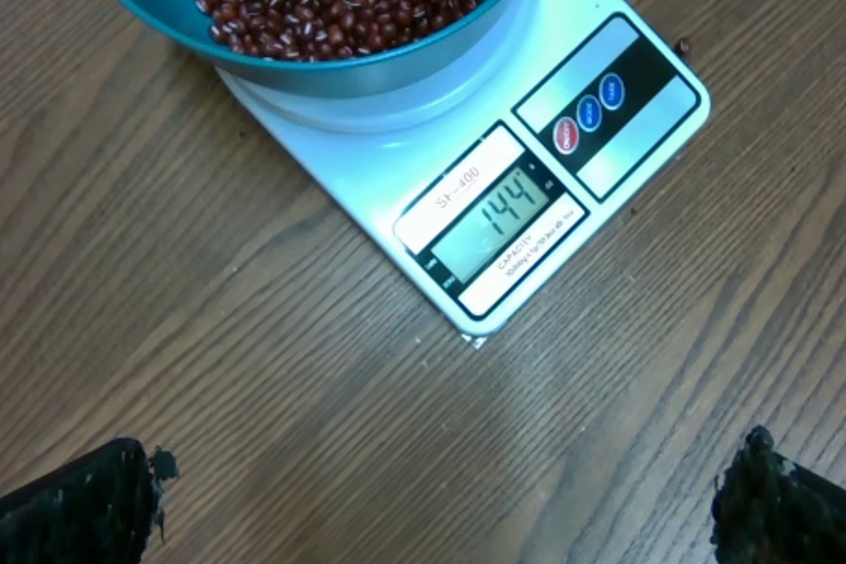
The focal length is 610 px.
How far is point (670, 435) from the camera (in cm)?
25.7
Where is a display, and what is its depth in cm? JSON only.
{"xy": [503, 212], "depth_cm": 25.4}
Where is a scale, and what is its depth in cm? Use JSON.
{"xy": [481, 166], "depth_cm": 25.5}
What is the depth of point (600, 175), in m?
0.26
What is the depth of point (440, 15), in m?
0.23
